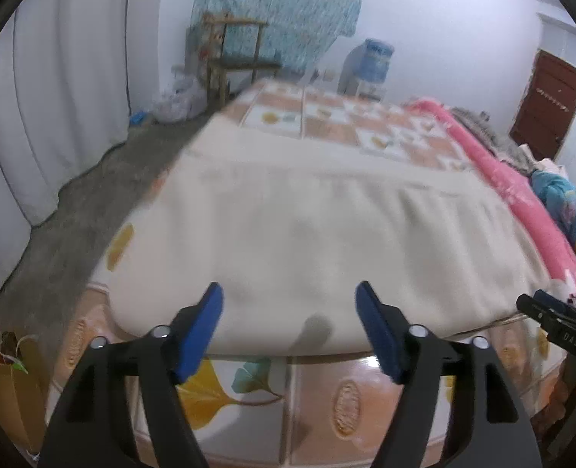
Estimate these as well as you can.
1. Looking at this photo, what's the depth of the patterned bed cover @ (319, 396)?
[A] 122 mm
[B] 208 mm
[A] 122 mm
2. Distance from the cream garment @ (308, 236) to the patterned bed cover @ (319, 396)?
[A] 26 mm
[B] 113 mm
[C] 54 mm
[B] 113 mm
3. Identify whichever of point (374, 86) and the cream garment @ (308, 236) lies farther from the camera.
[A] point (374, 86)
[B] the cream garment @ (308, 236)
[A] point (374, 86)
